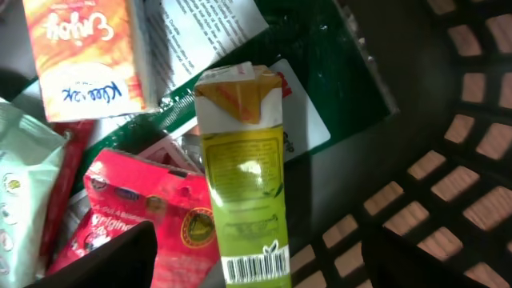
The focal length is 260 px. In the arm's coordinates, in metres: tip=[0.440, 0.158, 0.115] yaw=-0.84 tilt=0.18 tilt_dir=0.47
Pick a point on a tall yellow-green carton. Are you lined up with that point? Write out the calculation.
Tall yellow-green carton: at (244, 184)
Going straight down, the gripper lands at: (253, 198)
Offset right in the picture ~ -0.004 m
Offset up in the picture ~ 0.008 m
Picture right, in the arm's axes = (cos(yaw), sin(yaw)) = (cos(-0.84), sin(-0.84)) = (0.667, -0.745)
Picture up, in the arm's axes = (-sin(yaw), cos(yaw)) = (0.745, 0.667)
Move = offset right * picture right + offset up * picture up = -0.004 * (0.667, -0.745) + 0.008 * (0.745, 0.667) = (0.003, 0.008) m
New position = tip + move = (0.440, 0.158) + (0.003, 0.008) = (0.443, 0.166) m
Length of the move = sqrt(0.003**2 + 0.008**2) = 0.009 m
Lined up (within 0.02 m)? 0.009 < 0.02, so yes
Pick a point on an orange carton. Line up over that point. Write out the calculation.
Orange carton: at (81, 56)
Going straight down, the gripper lands at: (253, 198)
Offset right in the picture ~ -0.081 m
Offset up in the picture ~ 0.065 m
Picture right, in the arm's axes = (cos(yaw), sin(yaw)) = (cos(-0.84), sin(-0.84)) = (0.667, -0.745)
Picture up, in the arm's axes = (-sin(yaw), cos(yaw)) = (0.745, 0.667)
Move = offset right * picture right + offset up * picture up = -0.081 * (0.667, -0.745) + 0.065 * (0.745, 0.667) = (-0.006, 0.104) m
New position = tip + move = (0.440, 0.158) + (-0.006, 0.104) = (0.434, 0.262) m
Length of the move = sqrt((-0.006)**2 + 0.104**2) = 0.104 m
Lined up before moving (within 0.02 m)? 0.104 >= 0.02, so no
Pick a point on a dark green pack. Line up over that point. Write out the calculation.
Dark green pack: at (320, 73)
Going straight down, the gripper lands at: (253, 198)
Offset right in the picture ~ 0.042 m
Offset up in the picture ~ 0.056 m
Picture right, in the arm's axes = (cos(yaw), sin(yaw)) = (cos(-0.84), sin(-0.84)) = (0.667, -0.745)
Picture up, in the arm's axes = (-sin(yaw), cos(yaw)) = (0.745, 0.667)
Move = offset right * picture right + offset up * picture up = 0.042 * (0.667, -0.745) + 0.056 * (0.745, 0.667) = (0.070, 0.006) m
New position = tip + move = (0.440, 0.158) + (0.070, 0.006) = (0.510, 0.164) m
Length of the move = sqrt(0.070**2 + 0.006**2) = 0.070 m
Lined up before moving (within 0.02 m)? 0.070 >= 0.02, so no
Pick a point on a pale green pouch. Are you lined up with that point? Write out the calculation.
Pale green pouch: at (20, 184)
Going straight down, the gripper lands at: (253, 198)
Offset right in the picture ~ -0.120 m
Offset up in the picture ~ 0.001 m
Picture right, in the arm's axes = (cos(yaw), sin(yaw)) = (cos(-0.84), sin(-0.84)) = (0.667, -0.745)
Picture up, in the arm's axes = (-sin(yaw), cos(yaw)) = (0.745, 0.667)
Move = offset right * picture right + offset up * picture up = -0.120 * (0.667, -0.745) + 0.001 * (0.745, 0.667) = (-0.079, 0.090) m
New position = tip + move = (0.440, 0.158) + (-0.079, 0.090) = (0.361, 0.248) m
Length of the move = sqrt((-0.079)**2 + 0.090**2) = 0.120 m
Lined up (within 0.02 m)? 0.120 >= 0.02, so no
